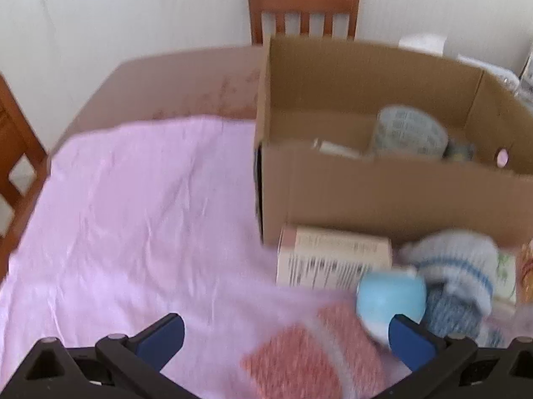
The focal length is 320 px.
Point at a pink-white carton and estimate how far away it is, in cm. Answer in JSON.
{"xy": [332, 260], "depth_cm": 21.3}
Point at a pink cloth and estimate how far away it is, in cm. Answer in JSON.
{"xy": [129, 219], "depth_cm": 26.7}
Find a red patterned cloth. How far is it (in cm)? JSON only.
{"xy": [312, 360], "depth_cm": 17.4}
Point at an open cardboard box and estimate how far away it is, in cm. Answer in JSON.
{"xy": [395, 196], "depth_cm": 20.1}
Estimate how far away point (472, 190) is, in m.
0.194
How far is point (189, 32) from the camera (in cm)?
91.6
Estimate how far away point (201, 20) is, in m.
0.886
